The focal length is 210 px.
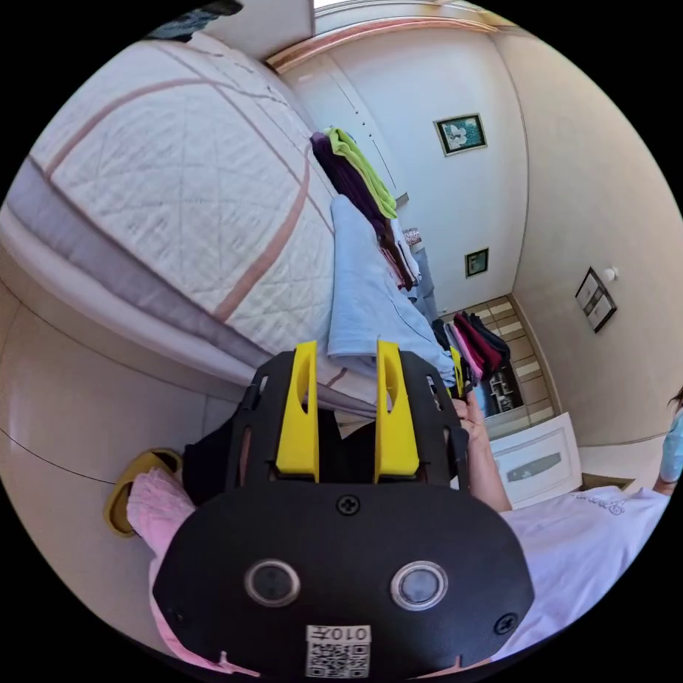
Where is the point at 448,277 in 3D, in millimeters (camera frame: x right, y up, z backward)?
(2442, 1478, -4262)

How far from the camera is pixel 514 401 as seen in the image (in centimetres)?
379.9

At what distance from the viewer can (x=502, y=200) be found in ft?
8.284

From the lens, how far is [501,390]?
13.457 ft

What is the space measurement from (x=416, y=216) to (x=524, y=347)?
409.4cm

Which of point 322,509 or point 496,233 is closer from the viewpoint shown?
point 322,509

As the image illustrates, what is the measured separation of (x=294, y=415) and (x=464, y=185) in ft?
13.359

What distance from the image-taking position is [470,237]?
3326 millimetres

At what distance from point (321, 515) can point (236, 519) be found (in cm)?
2.4

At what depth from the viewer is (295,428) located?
0.242ft

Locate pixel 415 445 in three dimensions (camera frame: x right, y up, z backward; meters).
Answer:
(0.027, -0.037, -0.067)

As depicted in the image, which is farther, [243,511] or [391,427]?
[391,427]

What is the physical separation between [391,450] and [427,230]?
4159 mm

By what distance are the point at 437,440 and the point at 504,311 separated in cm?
633.0

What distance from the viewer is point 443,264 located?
3.957 meters

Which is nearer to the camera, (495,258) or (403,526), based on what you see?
(403,526)

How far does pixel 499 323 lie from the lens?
453.6cm

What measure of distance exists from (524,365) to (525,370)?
13.2 centimetres

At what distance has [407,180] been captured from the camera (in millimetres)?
2555

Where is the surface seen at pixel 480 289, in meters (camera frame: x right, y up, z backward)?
(3.578, 1.354, -4.575)

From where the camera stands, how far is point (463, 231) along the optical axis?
10.607 ft

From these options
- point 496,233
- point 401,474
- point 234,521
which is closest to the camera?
point 234,521

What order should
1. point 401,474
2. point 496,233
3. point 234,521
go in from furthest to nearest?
point 496,233, point 401,474, point 234,521
